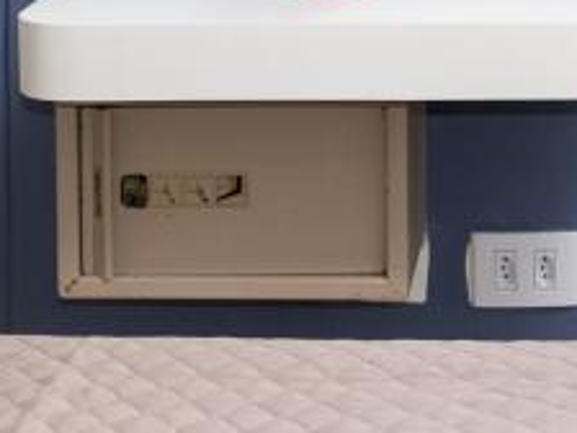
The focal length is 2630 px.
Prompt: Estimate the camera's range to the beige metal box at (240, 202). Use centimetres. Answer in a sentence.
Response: The beige metal box at (240, 202) has a depth from the camera of 299.9 cm.

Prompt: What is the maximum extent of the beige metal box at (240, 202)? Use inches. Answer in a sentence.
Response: A ruler laid along the beige metal box at (240, 202) would read about 16.2 in.

